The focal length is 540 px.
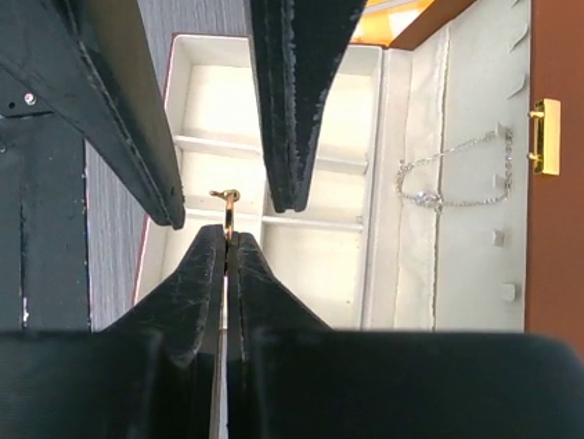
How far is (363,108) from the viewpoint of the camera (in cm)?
46.0

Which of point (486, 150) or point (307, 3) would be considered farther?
point (486, 150)

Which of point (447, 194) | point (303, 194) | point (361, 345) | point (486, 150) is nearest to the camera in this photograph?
point (361, 345)

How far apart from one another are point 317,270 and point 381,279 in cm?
7.1

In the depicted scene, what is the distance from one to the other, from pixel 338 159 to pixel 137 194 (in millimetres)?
342

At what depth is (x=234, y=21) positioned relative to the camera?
1.584 ft

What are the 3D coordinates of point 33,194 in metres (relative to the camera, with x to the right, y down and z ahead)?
(-0.233, -0.022, 0.468)

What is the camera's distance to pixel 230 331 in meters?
0.08

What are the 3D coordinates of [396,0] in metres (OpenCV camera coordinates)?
(0.091, -0.190, 0.469)

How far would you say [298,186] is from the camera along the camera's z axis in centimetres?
11.4

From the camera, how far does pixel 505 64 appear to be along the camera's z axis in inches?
11.35

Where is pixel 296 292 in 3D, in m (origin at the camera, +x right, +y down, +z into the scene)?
(0.003, 0.059, 0.448)

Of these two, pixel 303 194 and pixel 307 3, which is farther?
pixel 303 194

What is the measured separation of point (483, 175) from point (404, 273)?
10.1 centimetres

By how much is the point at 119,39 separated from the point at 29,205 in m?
0.43

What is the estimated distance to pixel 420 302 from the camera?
1.175 ft

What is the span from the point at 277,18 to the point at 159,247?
0.38 m

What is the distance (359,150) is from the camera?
0.46m

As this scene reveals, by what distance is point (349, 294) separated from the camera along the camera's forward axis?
0.45m

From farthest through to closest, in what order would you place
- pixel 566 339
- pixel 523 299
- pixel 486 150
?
pixel 486 150
pixel 523 299
pixel 566 339

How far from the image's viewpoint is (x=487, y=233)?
0.29 metres

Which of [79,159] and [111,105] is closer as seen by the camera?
[111,105]

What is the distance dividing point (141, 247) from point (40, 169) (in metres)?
0.15
